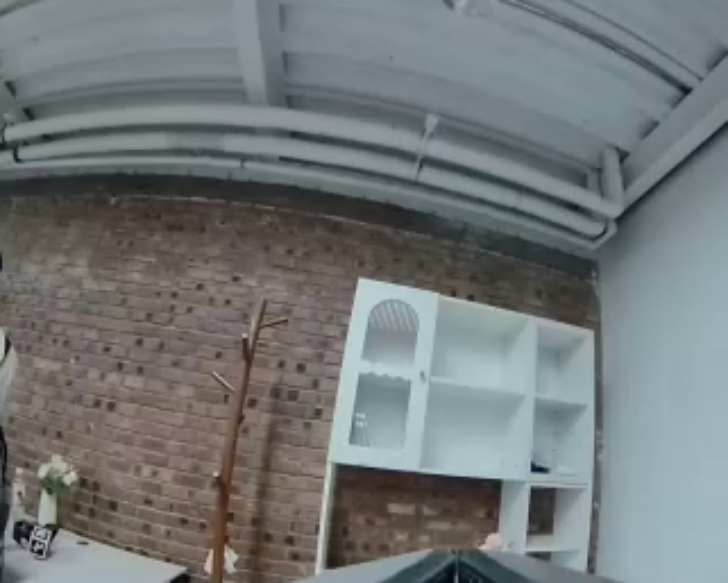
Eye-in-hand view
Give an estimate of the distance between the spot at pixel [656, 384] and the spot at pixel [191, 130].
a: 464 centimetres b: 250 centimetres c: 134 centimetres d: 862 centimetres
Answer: b
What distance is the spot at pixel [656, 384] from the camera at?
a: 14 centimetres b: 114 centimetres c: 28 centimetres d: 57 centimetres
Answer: b
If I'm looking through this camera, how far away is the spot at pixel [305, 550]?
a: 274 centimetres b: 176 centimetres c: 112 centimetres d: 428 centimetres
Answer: c
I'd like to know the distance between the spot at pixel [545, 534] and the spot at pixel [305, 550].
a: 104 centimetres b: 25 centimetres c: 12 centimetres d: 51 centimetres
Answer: a
